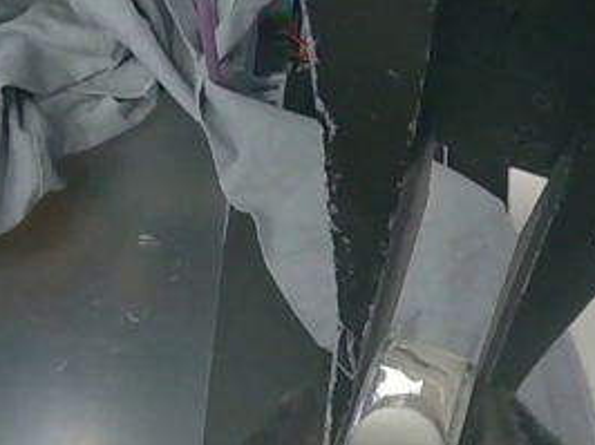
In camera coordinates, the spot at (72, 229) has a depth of 557 mm.
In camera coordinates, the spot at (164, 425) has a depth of 493 mm.
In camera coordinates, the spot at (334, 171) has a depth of 158 mm.
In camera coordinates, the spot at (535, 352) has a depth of 165 mm.
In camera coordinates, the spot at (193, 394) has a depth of 493 mm.
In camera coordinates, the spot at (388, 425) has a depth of 165 mm.
